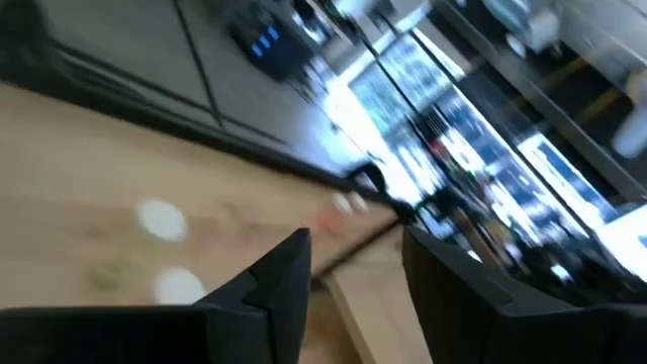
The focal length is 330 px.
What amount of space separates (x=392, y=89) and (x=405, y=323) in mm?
3645

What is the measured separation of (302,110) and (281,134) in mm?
781

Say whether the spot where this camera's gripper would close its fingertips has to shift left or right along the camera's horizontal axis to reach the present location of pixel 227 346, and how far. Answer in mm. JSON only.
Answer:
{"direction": "left", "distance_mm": 22}

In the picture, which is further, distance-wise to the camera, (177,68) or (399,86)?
(399,86)

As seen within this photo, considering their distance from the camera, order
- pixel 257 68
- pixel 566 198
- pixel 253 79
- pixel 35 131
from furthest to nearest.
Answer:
pixel 566 198 > pixel 257 68 > pixel 253 79 > pixel 35 131

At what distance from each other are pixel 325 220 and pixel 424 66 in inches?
139.32

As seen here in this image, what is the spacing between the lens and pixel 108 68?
4.717 ft

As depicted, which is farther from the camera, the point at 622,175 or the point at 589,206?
the point at 589,206

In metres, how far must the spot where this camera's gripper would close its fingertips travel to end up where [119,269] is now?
0.176

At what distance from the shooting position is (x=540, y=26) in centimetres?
262.8

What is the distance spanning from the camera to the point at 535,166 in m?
3.162

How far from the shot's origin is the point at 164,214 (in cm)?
17.8

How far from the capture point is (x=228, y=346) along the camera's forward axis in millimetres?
41

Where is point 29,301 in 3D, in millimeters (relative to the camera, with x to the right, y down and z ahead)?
(-150, 59, 163)

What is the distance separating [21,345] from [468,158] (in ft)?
12.246

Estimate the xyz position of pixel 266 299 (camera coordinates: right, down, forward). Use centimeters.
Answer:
(-1.1, 2.1, 6.1)

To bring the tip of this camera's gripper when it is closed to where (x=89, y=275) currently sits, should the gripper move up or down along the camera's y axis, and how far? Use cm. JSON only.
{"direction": "down", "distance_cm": 3.4}

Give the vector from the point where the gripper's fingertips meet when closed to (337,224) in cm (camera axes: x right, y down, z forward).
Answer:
(0.5, 3.8, 36.5)

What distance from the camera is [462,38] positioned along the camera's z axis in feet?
11.075

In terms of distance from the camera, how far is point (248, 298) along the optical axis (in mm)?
61

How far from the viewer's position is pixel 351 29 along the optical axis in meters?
3.245

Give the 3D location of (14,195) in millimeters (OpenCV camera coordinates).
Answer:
(-180, 6, 187)

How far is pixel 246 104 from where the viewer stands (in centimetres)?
220.4

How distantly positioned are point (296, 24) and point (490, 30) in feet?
6.208

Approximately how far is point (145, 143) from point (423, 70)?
3706 millimetres

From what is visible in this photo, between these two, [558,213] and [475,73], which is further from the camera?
[475,73]

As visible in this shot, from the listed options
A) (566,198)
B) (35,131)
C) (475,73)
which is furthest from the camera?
(475,73)
